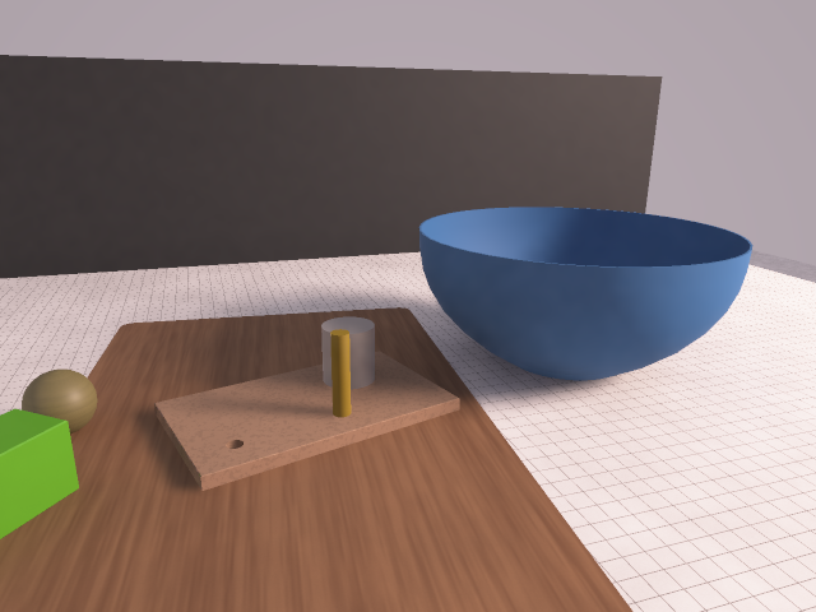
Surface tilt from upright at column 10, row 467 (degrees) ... 0 degrees
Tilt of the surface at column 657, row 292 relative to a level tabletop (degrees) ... 84 degrees
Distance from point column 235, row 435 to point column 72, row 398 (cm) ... 10.4cm
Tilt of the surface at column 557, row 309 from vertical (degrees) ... 13 degrees
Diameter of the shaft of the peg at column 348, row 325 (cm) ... 3.9cm
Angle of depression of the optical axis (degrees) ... 17 degrees
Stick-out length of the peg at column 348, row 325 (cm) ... 4.3cm
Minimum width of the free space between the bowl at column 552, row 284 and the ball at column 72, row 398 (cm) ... 24.7cm
